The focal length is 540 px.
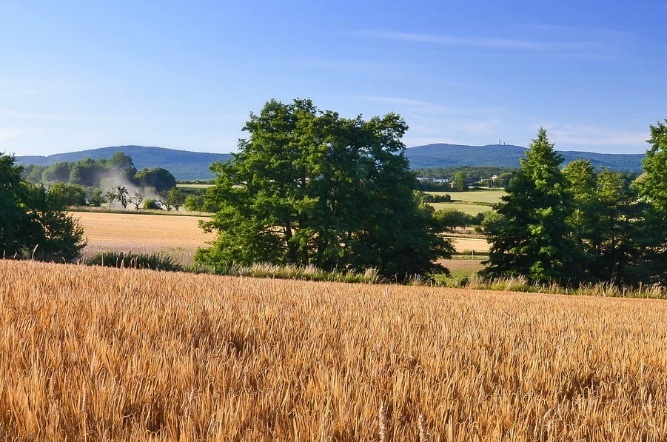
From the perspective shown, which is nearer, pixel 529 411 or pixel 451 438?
pixel 451 438

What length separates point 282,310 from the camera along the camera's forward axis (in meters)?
7.18

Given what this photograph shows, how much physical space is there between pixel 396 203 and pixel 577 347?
35854 millimetres

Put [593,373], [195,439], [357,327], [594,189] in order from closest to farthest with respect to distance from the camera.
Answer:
[195,439] → [593,373] → [357,327] → [594,189]

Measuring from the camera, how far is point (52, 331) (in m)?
4.40

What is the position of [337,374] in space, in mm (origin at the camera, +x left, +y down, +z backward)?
(-18, 1074, -3796)

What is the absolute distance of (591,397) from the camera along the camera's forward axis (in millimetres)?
3729

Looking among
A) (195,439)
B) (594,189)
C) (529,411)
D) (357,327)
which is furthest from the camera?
(594,189)

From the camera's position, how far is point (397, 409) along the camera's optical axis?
329 centimetres

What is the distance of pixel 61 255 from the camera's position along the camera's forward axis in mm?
33493

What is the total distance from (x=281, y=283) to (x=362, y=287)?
3.10 metres

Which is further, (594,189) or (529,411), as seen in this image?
(594,189)

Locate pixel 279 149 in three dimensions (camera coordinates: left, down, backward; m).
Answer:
(4.48, -5.74, -43.52)

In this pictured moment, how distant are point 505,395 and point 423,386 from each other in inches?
20.5

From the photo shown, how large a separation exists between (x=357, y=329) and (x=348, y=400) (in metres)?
2.70

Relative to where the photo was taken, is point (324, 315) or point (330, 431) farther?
point (324, 315)

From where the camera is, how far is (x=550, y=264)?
1617 inches

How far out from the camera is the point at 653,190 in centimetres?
4637

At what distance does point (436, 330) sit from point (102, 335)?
3707 mm

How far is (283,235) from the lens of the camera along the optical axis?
41.6m

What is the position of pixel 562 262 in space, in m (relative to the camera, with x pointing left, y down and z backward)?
(-16.32, 3.02, -40.69)

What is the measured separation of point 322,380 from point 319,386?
10cm

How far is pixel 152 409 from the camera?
292 cm
